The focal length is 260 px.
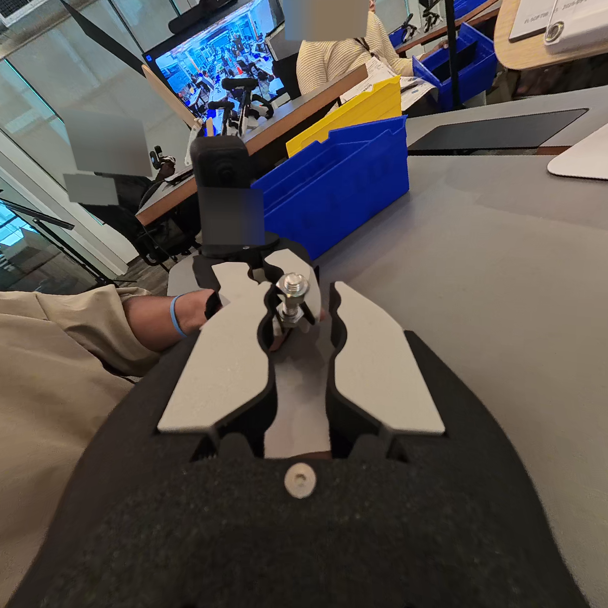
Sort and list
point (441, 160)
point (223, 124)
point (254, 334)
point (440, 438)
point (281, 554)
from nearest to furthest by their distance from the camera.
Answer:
point (281, 554) → point (440, 438) → point (254, 334) → point (441, 160) → point (223, 124)

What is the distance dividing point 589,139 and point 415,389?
429 millimetres

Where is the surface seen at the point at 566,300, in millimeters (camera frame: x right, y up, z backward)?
(196, 3, -190)

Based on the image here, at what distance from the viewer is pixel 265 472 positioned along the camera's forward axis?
5.0cm

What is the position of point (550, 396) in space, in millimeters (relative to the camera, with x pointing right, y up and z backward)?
(151, -57, -156)

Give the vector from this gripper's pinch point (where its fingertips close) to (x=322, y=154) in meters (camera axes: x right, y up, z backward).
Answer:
(0.038, 0.290, -0.368)

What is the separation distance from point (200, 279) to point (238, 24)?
163.12 inches

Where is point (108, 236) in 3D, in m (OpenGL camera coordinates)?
(-3.209, 1.110, -4.186)

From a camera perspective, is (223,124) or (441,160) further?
(223,124)

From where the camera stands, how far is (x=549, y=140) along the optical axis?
1.090ft

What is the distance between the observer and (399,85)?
1.929 feet

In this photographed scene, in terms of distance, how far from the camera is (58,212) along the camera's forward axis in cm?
377.3

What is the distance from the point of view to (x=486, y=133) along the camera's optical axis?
425 millimetres

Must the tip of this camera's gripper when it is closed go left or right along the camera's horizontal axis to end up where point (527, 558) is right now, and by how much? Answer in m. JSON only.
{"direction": "right", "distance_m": 0.038}

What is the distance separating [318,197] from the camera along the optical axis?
0.339 m

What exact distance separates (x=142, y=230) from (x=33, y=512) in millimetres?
2263

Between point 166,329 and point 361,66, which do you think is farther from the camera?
point 361,66

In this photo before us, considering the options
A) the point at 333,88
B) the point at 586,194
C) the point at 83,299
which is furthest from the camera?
the point at 333,88

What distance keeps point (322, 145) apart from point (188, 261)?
44.4cm

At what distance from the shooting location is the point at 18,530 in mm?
191

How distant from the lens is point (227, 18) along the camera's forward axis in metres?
2.792

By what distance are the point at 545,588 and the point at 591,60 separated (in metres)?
3.329

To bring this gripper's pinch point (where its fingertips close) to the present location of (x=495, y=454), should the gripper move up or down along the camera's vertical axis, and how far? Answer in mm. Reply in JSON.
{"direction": "down", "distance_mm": 43}

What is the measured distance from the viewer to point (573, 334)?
0.173 meters

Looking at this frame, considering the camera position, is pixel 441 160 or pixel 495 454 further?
pixel 441 160

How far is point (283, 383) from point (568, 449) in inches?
7.97

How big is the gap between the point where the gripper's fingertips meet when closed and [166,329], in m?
0.308
